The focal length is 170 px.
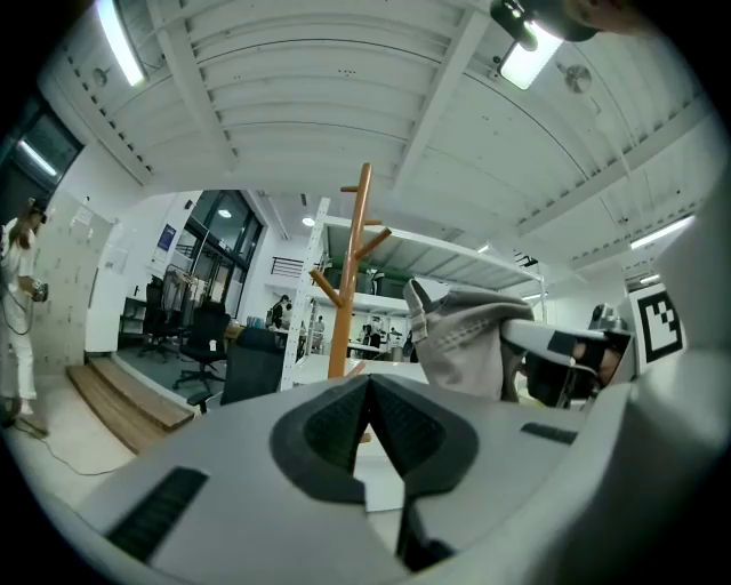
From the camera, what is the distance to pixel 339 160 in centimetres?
148.7

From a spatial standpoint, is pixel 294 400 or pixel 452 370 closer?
pixel 294 400

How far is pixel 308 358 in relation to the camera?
3.805ft

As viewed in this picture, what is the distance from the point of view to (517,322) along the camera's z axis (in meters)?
0.131

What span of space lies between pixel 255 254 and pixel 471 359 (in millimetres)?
6568

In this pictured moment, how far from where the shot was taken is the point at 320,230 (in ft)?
2.898

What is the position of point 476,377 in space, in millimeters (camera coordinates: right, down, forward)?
(105, 81, 137)

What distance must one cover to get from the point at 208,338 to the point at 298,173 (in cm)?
223.7

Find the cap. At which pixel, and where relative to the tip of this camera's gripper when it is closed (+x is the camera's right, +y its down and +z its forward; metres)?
[463, 338], offset (0.086, -0.009, 0.041)

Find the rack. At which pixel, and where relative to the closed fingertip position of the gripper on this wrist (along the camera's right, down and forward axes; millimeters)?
[348,274], offset (-44, -91, 240)

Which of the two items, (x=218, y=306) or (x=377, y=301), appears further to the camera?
(x=218, y=306)

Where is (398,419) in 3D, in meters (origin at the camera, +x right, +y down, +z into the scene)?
(0.016, 0.063, 0.073)

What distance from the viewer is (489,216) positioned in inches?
73.90

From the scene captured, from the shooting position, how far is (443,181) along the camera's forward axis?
5.140 ft

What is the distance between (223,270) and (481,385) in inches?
227.04

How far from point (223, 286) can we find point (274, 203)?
2935mm

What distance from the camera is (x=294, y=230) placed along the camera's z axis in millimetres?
5987

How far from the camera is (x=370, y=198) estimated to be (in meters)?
1.689

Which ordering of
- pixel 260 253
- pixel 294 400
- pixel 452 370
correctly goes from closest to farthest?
pixel 294 400
pixel 452 370
pixel 260 253
